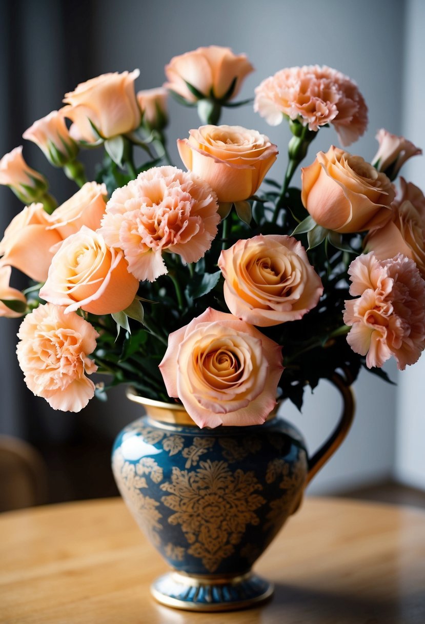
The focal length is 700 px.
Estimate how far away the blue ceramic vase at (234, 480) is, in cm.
72.3
